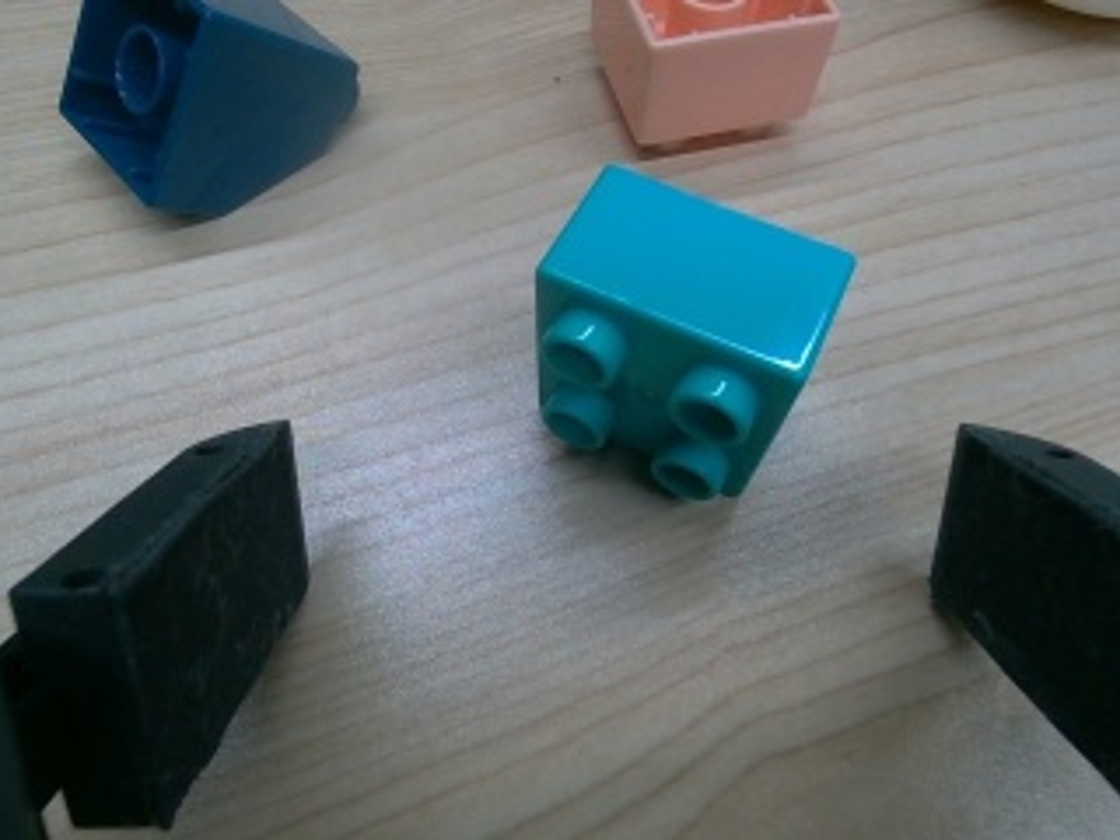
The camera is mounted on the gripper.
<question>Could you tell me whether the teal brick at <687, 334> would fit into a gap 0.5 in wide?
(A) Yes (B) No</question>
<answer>(B)</answer>
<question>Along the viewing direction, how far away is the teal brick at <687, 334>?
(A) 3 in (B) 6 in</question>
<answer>(A)</answer>
